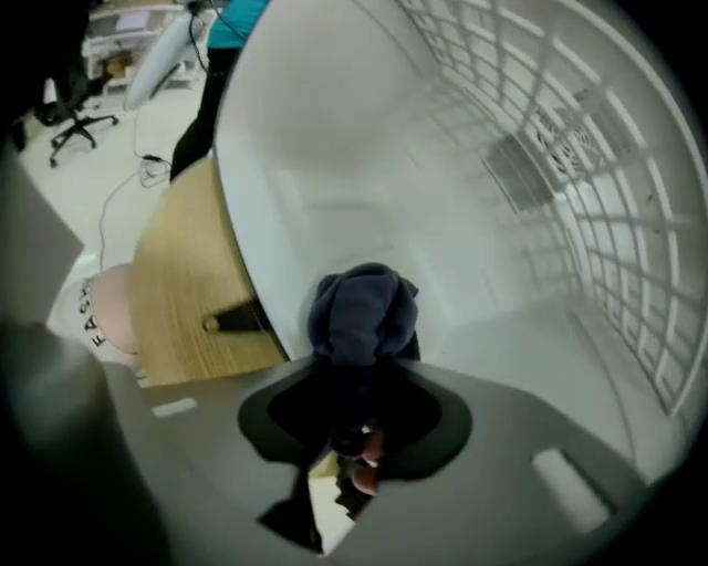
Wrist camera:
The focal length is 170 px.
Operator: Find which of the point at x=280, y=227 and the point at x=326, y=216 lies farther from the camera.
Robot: the point at x=326, y=216
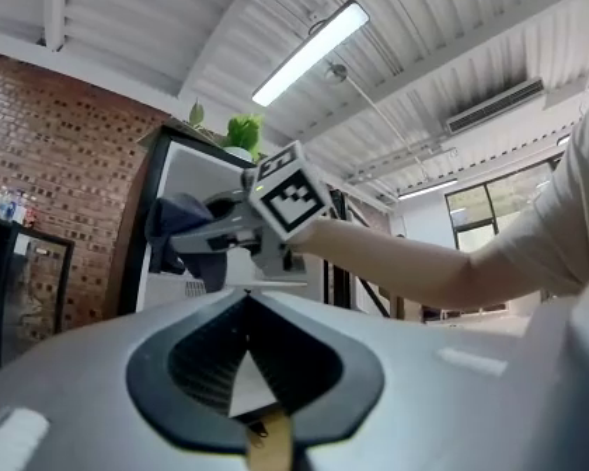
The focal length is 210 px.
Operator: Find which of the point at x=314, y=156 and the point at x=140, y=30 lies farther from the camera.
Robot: the point at x=314, y=156
